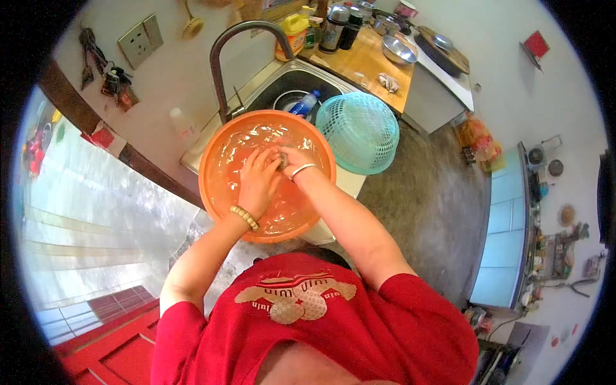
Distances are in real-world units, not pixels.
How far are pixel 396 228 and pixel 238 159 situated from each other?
1.360 metres

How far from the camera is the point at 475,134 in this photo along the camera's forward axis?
1.812 metres

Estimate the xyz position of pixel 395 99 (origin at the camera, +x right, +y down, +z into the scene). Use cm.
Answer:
(39.1, -47.7, 79.8)

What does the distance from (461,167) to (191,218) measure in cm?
268.8

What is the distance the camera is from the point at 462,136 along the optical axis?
1.844 m

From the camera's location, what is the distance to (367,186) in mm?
1534

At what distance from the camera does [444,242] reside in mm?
1533

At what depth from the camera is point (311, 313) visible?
22.6 centimetres

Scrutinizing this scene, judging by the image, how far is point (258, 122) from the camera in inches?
21.03

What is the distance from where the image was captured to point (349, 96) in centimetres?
62.2

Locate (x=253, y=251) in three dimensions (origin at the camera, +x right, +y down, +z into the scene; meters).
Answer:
(-0.396, 0.338, 1.204)

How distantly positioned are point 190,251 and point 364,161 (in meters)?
0.584

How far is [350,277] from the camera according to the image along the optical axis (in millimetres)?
298

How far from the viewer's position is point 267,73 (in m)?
0.688

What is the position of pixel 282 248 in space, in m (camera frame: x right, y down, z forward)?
(-0.205, 0.324, 1.246)
